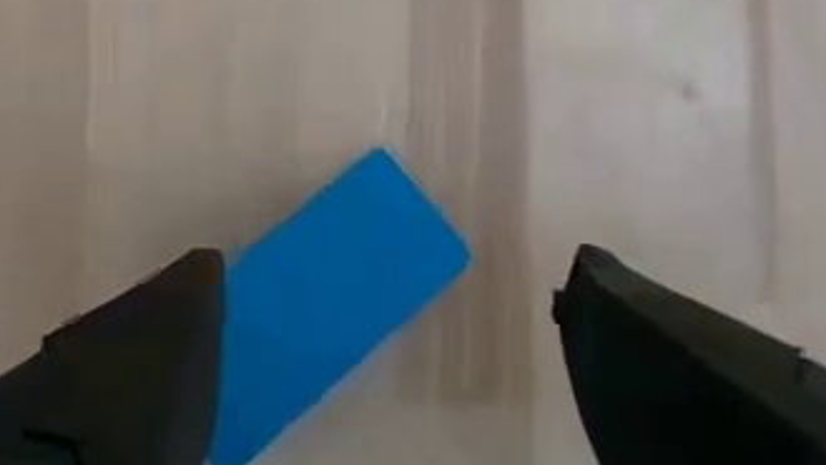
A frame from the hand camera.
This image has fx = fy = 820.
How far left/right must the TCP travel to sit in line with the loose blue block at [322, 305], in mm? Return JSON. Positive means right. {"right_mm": -11}
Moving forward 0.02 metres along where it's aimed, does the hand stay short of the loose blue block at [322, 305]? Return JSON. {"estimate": true}
